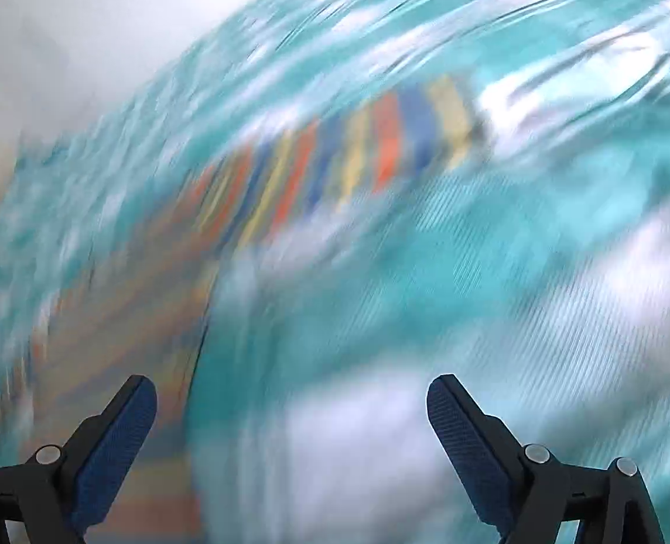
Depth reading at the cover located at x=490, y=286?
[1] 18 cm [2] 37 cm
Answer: 1
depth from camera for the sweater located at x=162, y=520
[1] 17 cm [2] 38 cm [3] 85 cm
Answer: 1
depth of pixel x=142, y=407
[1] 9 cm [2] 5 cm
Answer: 1
